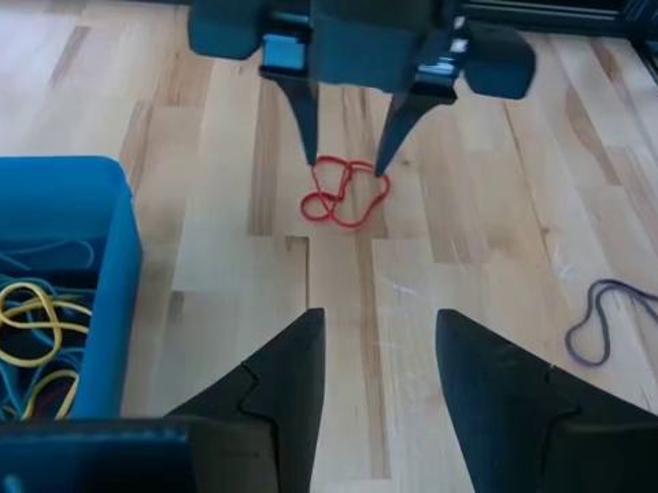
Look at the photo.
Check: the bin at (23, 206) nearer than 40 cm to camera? Yes.
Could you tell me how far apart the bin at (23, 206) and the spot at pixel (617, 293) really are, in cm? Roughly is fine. Estimated: 40 cm.
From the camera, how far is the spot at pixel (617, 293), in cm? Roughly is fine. The camera is 31 cm from the spot at pixel (617, 293).
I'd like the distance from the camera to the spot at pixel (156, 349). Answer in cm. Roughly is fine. Roughly 26 cm.
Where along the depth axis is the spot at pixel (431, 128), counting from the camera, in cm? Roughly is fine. I'd say 39 cm.
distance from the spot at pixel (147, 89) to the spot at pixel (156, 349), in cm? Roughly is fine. Straight line: 24 cm.
